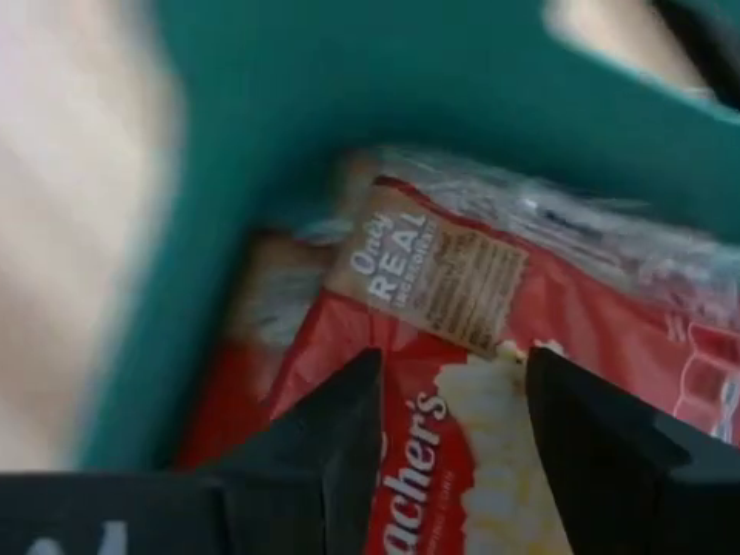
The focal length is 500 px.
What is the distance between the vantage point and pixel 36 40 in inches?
7.20

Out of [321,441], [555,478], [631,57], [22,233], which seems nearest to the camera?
[321,441]

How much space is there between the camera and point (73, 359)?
0.179 meters

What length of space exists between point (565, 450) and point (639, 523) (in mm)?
22

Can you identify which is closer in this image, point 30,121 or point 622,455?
point 622,455

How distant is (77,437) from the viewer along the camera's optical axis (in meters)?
0.177

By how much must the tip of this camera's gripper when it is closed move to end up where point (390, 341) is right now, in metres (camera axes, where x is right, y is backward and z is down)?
(-0.015, -0.011, -0.004)

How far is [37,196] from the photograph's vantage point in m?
0.180

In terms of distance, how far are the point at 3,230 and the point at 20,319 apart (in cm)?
3.1

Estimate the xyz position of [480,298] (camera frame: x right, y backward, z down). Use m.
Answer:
(0.027, -0.118, 0.005)

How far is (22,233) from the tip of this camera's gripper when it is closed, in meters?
0.158

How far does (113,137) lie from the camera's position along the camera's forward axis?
18.5 cm

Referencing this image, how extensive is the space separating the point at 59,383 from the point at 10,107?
0.095 m

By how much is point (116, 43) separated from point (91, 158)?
43 mm

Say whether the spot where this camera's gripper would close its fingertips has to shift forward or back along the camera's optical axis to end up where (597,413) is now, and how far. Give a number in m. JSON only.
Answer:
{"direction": "back", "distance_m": 0.036}

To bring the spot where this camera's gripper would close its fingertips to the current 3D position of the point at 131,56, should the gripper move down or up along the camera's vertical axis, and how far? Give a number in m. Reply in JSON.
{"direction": "up", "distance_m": 0.099}

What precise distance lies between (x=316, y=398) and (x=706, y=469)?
54 millimetres

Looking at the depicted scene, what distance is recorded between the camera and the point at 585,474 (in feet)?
0.250

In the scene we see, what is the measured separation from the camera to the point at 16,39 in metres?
0.182

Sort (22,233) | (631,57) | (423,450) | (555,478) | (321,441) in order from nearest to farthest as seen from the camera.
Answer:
(321,441) < (555,478) < (423,450) < (22,233) < (631,57)

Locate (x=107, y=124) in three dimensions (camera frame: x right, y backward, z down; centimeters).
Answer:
(-9.2, -18.5, -5.4)

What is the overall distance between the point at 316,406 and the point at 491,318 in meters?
0.056

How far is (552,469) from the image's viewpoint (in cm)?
8.9

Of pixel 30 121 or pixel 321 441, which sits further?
pixel 30 121

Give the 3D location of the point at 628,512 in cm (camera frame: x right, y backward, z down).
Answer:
(3.5, -6.4, 3.2)

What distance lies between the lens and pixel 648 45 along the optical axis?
0.209m
